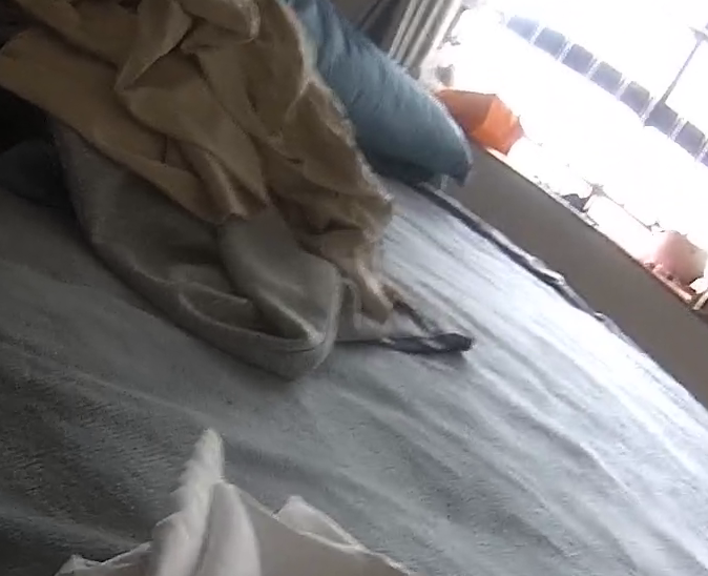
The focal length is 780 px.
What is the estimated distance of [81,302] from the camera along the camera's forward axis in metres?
0.377

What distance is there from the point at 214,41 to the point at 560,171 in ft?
8.059

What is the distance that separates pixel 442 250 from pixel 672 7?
211.9 centimetres

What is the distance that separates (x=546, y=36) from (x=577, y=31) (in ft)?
0.384

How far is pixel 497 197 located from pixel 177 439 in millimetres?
2041

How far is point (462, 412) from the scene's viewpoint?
0.548m

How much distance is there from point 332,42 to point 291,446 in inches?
34.43

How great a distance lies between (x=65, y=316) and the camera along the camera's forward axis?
0.354m

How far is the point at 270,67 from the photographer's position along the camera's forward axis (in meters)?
0.581

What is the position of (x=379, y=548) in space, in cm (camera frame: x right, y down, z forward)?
(1.3, 11.0, 32.3)

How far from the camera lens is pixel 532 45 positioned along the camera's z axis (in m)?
2.773

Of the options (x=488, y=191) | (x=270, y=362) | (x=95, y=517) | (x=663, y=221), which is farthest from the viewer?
(x=663, y=221)

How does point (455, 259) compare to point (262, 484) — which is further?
point (455, 259)

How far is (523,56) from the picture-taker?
278.3 centimetres

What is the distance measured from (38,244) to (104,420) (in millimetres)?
165

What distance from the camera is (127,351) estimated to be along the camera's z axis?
0.361 metres

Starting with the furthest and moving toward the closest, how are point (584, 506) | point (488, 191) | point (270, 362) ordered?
point (488, 191) > point (584, 506) > point (270, 362)

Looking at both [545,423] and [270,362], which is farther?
[545,423]

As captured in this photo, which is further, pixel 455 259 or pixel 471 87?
pixel 471 87

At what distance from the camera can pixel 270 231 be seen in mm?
552

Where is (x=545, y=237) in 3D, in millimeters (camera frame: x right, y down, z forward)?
(556, -161, 2235)

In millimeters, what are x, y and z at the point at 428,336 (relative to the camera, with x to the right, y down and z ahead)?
(61, 39, 648)

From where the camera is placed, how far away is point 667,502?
665mm
